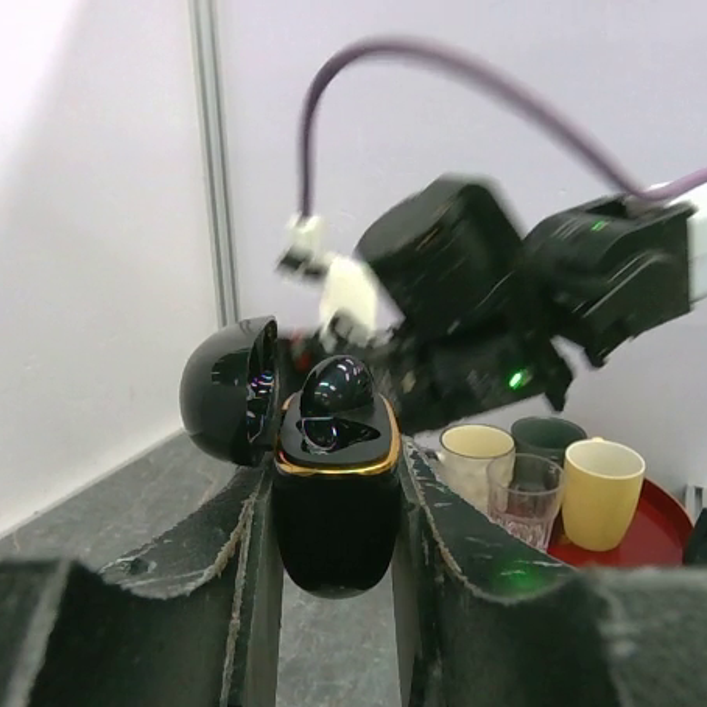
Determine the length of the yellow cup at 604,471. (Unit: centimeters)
Around 11.9cm long.

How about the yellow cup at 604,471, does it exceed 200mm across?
no

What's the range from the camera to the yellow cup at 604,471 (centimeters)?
66.3cm.

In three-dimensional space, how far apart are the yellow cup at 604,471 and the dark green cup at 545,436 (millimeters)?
Roughly 99mm in a straight line.

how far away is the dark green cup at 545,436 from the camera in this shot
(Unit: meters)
It's about 0.750m away.

